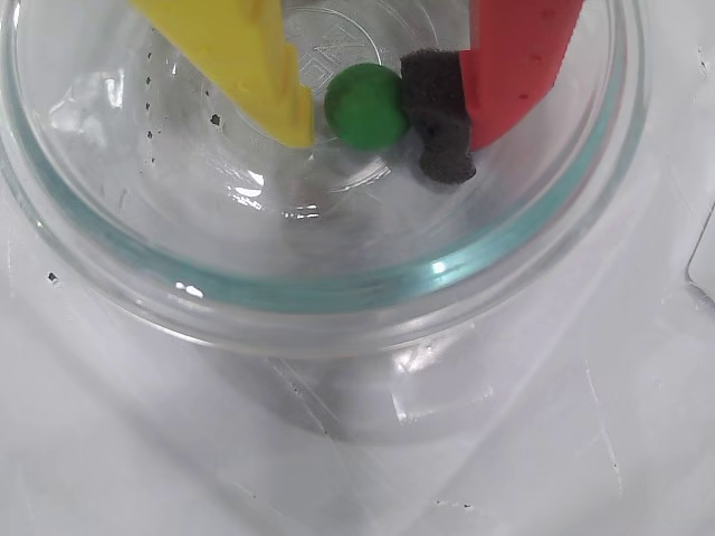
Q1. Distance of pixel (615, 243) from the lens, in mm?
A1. 107 mm

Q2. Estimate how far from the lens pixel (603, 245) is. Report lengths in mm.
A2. 108 mm

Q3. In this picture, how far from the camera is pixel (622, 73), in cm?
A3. 11.0 cm

